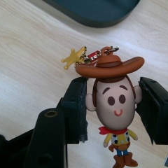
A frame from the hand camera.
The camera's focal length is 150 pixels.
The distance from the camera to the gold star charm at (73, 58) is 25.9 cm.
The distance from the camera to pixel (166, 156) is 26.8 cm.
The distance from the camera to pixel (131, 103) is 8.5 cm.
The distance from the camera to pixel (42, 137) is 5.8 cm.
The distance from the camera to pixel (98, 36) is 26.5 cm.
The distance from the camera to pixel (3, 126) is 26.3 cm.
